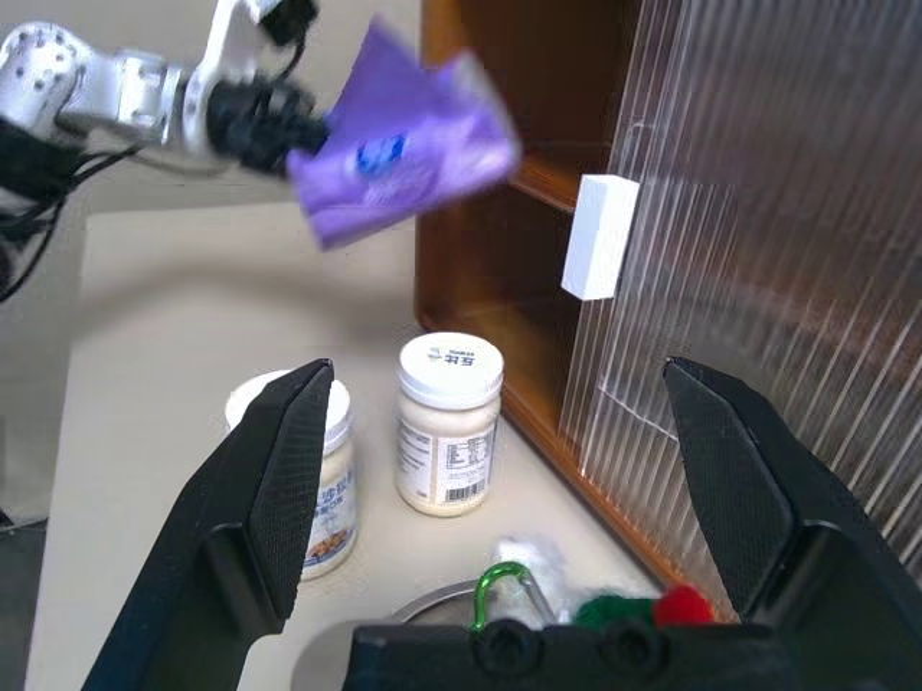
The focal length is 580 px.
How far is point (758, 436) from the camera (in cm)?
8.0
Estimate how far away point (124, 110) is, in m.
0.348
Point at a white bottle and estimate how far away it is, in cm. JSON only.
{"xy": [450, 370], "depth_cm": 29.3}
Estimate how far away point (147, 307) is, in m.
0.489
